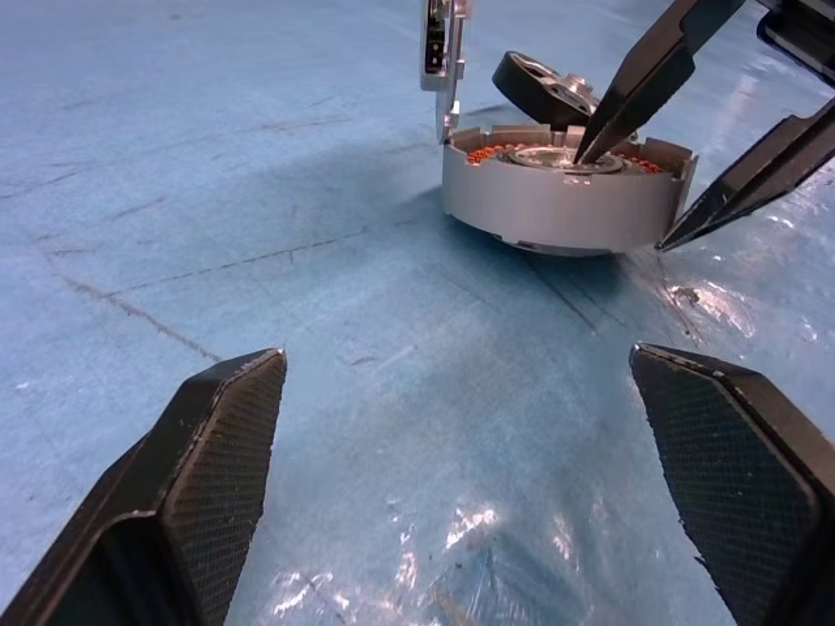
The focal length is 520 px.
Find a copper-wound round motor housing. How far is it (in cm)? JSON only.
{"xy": [607, 209], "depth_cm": 16.3}
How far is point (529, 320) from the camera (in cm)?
17.7
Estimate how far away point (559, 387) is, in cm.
15.7
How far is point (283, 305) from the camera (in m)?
0.163
